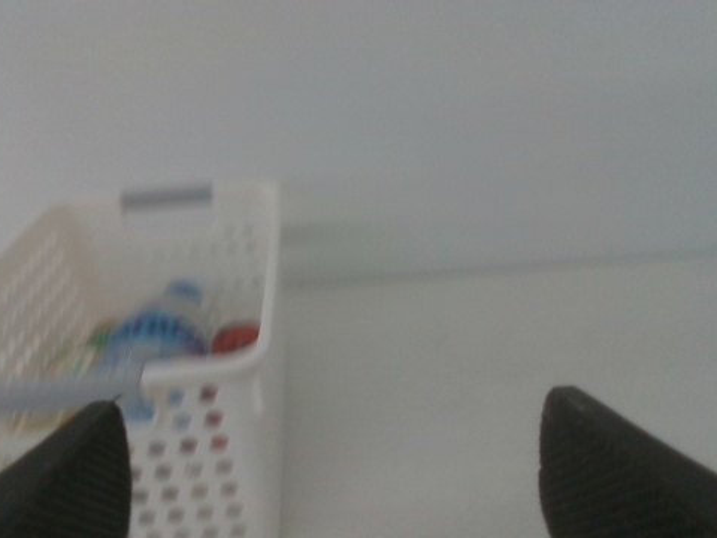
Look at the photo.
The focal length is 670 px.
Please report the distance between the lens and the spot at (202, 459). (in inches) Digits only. 12.9
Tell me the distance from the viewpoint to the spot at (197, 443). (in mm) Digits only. 320
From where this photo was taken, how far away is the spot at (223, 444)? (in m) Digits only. 0.328
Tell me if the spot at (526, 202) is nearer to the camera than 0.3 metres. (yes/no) no
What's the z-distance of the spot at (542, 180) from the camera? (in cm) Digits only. 63.9
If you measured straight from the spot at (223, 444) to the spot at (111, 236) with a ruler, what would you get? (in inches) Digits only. 10.7
